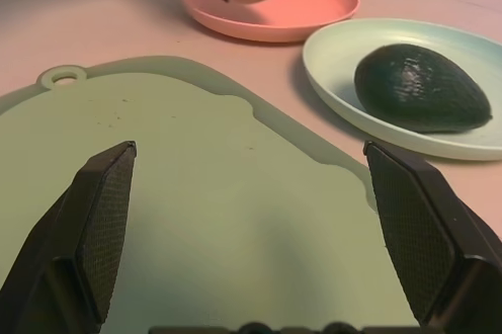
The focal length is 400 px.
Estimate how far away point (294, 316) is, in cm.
17.9
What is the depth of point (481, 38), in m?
0.342
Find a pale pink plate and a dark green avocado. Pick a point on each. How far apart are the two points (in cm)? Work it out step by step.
Pale pink plate: pixel (316, 0), depth ≈ 44.8 cm
Dark green avocado: pixel (410, 86), depth ≈ 25.2 cm
Offset in the image plane ≈ 11.9 cm
Depth offset = 44.8 - 25.2 = 19.6 cm
Distance = √(offset in the image plane² + depth offset²) = √(11.9² + 19.6²) = 22.9 cm
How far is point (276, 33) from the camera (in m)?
0.364
